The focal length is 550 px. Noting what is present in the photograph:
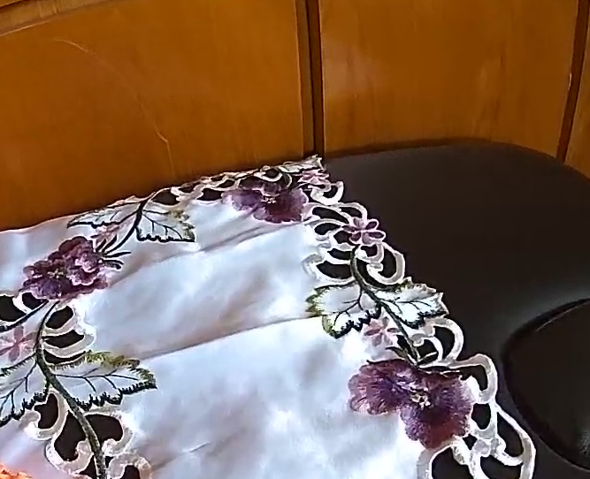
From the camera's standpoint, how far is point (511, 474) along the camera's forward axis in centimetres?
22.2

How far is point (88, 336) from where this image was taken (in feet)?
0.933

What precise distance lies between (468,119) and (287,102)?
0.715ft

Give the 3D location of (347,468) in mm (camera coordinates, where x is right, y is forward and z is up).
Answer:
(25, 221, -97)

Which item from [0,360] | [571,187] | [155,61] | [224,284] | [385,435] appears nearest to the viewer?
[385,435]

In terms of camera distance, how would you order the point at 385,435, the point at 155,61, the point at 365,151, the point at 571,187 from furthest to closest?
1. the point at 365,151
2. the point at 571,187
3. the point at 155,61
4. the point at 385,435

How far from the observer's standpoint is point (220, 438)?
232 millimetres

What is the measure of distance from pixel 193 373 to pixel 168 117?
0.256 meters

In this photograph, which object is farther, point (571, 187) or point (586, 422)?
point (571, 187)

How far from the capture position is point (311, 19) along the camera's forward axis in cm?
45.3

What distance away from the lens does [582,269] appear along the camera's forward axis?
14.12 inches

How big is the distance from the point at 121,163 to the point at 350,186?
190 mm

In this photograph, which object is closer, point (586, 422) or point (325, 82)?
point (586, 422)

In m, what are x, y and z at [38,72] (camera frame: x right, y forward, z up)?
(-0.186, 0.376, 0.140)

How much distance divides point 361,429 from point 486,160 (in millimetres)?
323

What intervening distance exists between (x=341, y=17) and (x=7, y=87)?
28.4cm

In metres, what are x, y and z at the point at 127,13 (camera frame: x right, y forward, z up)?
(-0.116, 0.386, 0.182)

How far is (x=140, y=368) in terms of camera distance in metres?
0.264

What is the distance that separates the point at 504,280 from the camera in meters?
0.337

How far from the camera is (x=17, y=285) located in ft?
1.051

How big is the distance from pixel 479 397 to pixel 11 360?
9.99 inches

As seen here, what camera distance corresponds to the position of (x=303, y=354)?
276mm

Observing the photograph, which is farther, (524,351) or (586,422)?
(524,351)
